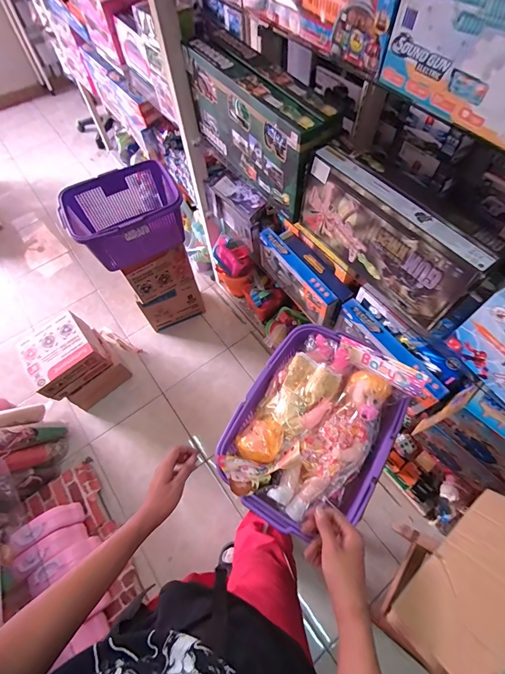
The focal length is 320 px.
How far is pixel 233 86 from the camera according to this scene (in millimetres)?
782

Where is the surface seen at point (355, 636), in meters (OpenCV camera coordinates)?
(0.130, 0.379, 0.412)

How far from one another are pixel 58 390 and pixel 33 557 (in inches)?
23.36

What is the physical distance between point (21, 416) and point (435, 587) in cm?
154.2

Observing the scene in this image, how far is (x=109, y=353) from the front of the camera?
1.543m

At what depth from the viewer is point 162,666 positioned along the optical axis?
1.138ft

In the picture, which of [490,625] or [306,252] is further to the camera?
[306,252]

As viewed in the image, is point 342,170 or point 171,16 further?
point 171,16

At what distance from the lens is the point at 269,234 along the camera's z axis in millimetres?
1071

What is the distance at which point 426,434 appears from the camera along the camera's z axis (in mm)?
868

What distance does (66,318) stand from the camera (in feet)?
4.681

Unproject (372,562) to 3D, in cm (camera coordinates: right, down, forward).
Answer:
(48.9, 91.9, 132.4)

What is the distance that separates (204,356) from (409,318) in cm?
109.6

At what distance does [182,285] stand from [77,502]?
98.6 centimetres

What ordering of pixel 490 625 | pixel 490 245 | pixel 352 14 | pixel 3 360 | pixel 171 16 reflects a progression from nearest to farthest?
pixel 490 625, pixel 352 14, pixel 490 245, pixel 171 16, pixel 3 360

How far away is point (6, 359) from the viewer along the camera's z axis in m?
1.670

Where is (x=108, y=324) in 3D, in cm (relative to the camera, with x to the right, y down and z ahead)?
(-77.8, -6.6, 175.3)

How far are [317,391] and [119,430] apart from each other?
3.844ft

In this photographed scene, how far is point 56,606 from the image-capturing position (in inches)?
17.29

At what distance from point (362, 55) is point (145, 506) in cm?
80.0

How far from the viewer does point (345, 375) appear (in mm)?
725

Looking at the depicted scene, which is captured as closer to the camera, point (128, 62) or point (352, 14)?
point (352, 14)

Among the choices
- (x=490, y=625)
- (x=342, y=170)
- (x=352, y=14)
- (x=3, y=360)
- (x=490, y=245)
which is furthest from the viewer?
(x=3, y=360)
